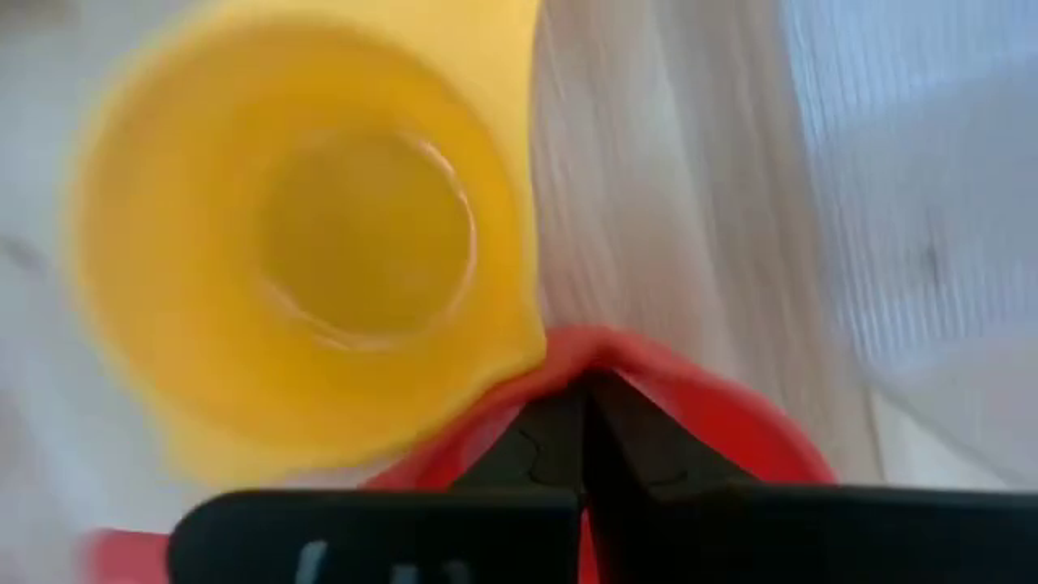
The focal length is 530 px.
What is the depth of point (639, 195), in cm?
13.2
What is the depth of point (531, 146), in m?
0.130
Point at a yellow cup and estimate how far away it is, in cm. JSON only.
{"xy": [308, 227], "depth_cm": 13.1}
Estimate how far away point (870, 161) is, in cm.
13.2
